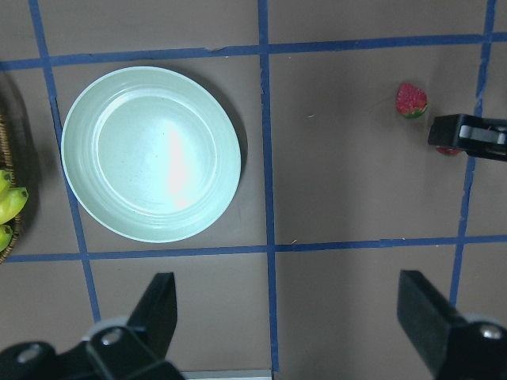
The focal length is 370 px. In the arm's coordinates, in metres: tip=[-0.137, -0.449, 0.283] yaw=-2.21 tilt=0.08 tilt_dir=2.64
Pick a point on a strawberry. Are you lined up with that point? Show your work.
Strawberry: pixel (410, 99)
Going straight down, the gripper lands at: (272, 153)
Gap right in the image: about 0.147 m
Gap up in the image: about 0.061 m
Image right, in the arm's axes = (cos(yaw), sin(yaw)) = (cos(-2.21), sin(-2.21)) = (-0.597, -0.803)
Image up, in the arm's axes = (-sin(yaw), cos(yaw)) = (0.803, -0.597)
Move = gap right * image right + gap up * image up = 0.147 * (-0.597, -0.803) + 0.061 * (0.803, -0.597) = (-0.039, -0.154) m
Goal = tip + move = (-0.137, -0.449) + (-0.039, -0.154) = (-0.176, -0.603) m
Distance to move = sqrt((-0.039)^2 + (-0.154)^2) = 0.159 m
Lined up (within 0.02 m)? 0.159 >= 0.02, so no
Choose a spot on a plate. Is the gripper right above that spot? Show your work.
Plate: pixel (152, 158)
Going straight down, the gripper lands at: (272, 153)
Gap right in the image: about -0.138 m
Gap up in the image: about -0.003 m
Image right, in the arm's axes = (cos(yaw), sin(yaw)) = (cos(-2.21), sin(-2.21)) = (-0.597, -0.803)
Image up, in the arm's axes = (-sin(yaw), cos(yaw)) = (0.803, -0.597)
Move = gap right * image right + gap up * image up = -0.138 * (-0.597, -0.803) + (-0.003) * (0.803, -0.597) = (0.080, 0.113) m
Goal = tip + move = (-0.137, -0.449) + (0.080, 0.113) = (-0.057, -0.336) m
Distance to move = sqrt(0.080^2 + 0.113^2) = 0.138 m
Lined up (within 0.02 m)? 0.138 >= 0.02, so no
